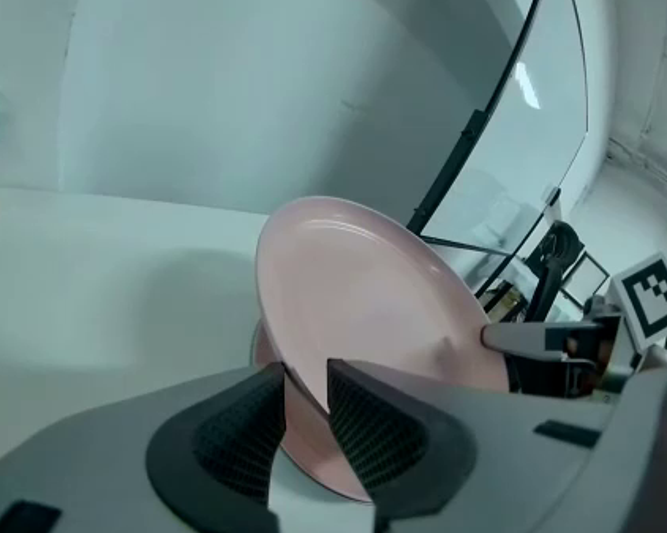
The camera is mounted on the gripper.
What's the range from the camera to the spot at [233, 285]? 11.2 inches.
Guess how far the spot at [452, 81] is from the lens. 26.0 inches.
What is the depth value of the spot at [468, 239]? 30.3 inches.
